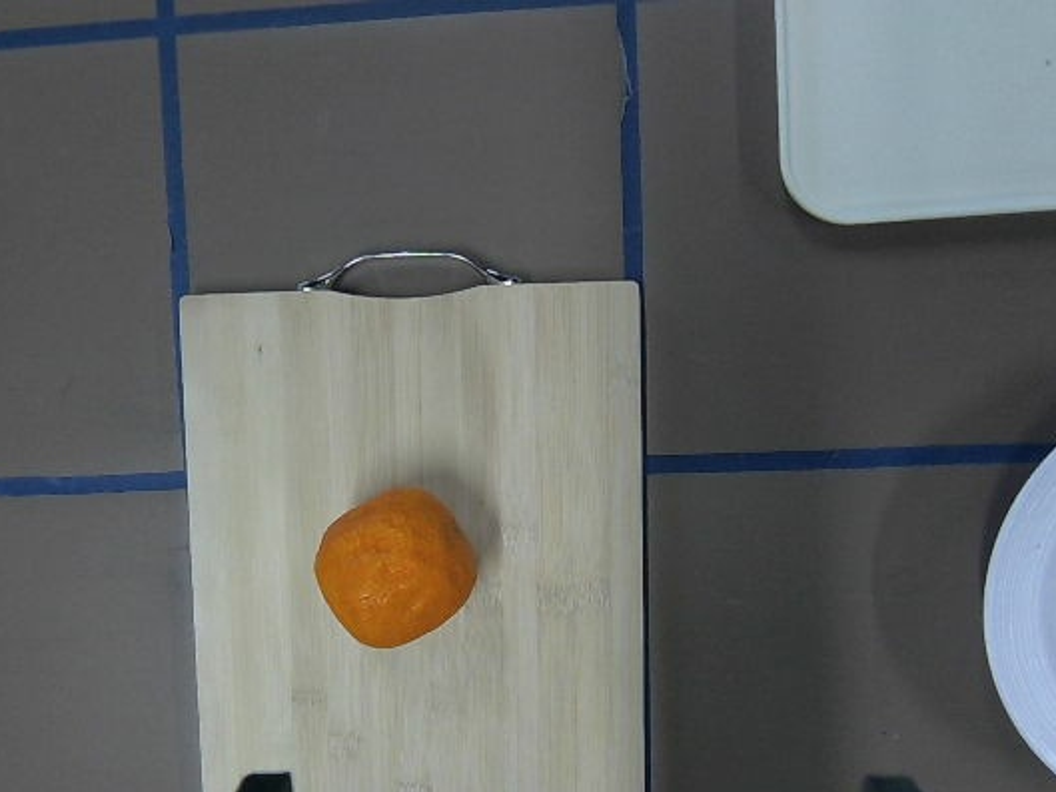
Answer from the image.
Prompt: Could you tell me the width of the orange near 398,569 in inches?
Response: 2.9

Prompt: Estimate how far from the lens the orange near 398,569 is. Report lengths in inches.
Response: 16.7

